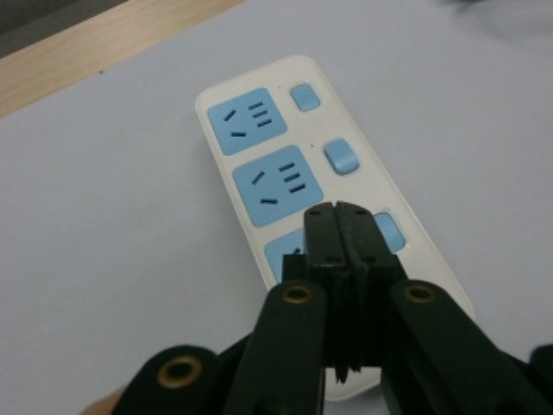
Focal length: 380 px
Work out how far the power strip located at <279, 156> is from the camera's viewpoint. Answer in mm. The depth is 181mm.
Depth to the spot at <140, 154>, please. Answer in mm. Roughly 233mm from the viewpoint.
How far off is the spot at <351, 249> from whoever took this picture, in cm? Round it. It's about 9cm away.
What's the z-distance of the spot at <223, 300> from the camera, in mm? That's 185mm.
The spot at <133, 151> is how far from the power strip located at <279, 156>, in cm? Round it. I get 10cm.
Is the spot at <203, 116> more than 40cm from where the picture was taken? no
